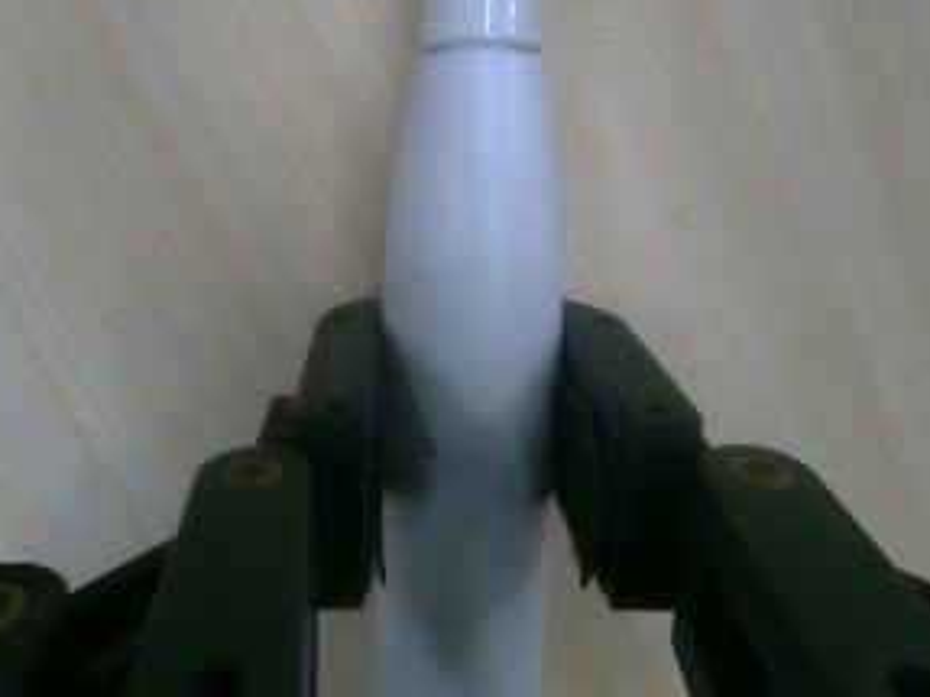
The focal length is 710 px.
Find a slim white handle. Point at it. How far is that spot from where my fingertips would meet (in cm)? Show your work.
Where the fingertips would meet: pixel (453, 348), depth ~ 11.2 cm
Slim white handle: pixel (474, 244), depth ~ 7.9 cm
Forward = object depth - fingertip depth = 7.9 - 11.2 = -3.3 cm
Right of the fingertips ~ 0.0 cm
Down from the fingertips ~ -1.4 cm
Total distance = sqrt(forward**2 + right**2 + down**2) = sqrt((-3.3)**2 + 0.0**2 + (-1.4)**2) = 3.6 cm
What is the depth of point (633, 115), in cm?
11.2
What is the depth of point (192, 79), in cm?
10.6
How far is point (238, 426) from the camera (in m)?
0.118
